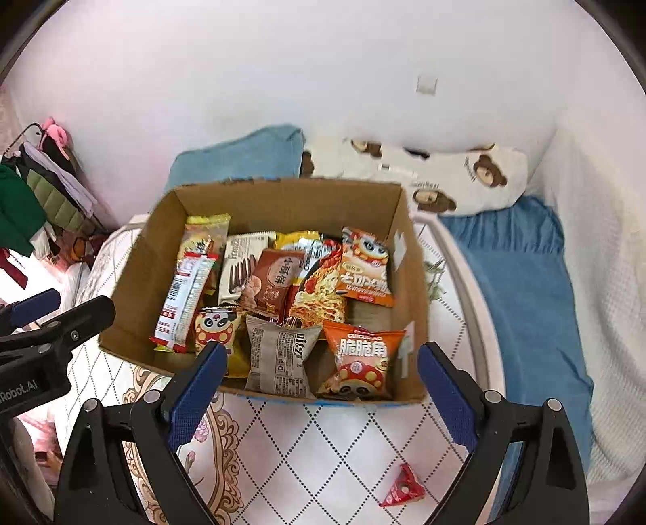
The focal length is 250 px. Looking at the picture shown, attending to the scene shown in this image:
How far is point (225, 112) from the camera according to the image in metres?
0.88

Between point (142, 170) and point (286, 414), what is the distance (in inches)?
61.63

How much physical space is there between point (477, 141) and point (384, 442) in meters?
1.18

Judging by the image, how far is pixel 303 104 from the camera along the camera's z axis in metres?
0.86

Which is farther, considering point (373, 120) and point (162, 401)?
point (373, 120)

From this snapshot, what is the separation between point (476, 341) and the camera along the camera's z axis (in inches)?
10.55

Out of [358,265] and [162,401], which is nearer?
[162,401]

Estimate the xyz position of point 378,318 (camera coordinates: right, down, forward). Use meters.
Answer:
(0.072, 0.057, 0.303)

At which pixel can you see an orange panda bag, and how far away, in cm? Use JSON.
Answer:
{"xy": [359, 360], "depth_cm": 22.9}

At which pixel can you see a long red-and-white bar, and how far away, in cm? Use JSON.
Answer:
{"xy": [184, 303], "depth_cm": 27.5}

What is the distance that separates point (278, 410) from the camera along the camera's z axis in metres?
0.25

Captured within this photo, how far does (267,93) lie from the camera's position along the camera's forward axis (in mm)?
819

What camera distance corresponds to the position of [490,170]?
30.38 inches

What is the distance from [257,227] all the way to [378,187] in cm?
18.7

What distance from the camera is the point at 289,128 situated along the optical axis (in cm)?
94.4

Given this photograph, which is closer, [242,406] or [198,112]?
[242,406]

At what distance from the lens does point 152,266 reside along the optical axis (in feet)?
0.94

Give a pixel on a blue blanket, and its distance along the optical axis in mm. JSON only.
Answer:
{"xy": [525, 283], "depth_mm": 662}

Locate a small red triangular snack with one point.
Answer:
[404, 487]

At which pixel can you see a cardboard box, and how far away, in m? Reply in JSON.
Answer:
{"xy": [412, 259], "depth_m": 0.248}

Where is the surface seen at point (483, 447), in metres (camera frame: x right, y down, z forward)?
(0.044, 0.047, 0.044)

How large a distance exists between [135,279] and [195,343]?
0.12 m
